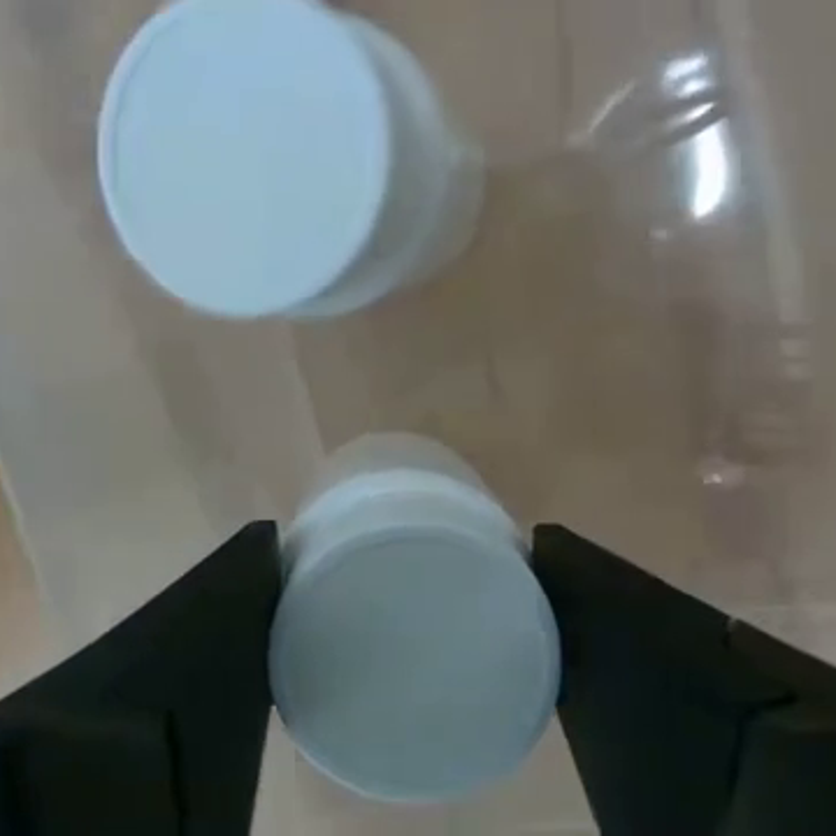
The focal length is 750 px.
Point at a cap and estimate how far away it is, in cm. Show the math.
Position in the image: (407, 502)
Endpoints: (279, 608), (557, 633)
Size in the image = √((557 - 279)² + (633 - 608)²) = 279 px
Actual size ≈ 3.2 cm
Distance = focal length × actual size / size in the image = 750 × 3.2 / 279 = 8.6 cm
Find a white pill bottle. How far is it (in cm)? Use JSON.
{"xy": [407, 632], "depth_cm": 8.7}
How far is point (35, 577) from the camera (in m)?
0.198
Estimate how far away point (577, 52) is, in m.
0.137
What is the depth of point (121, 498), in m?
0.185
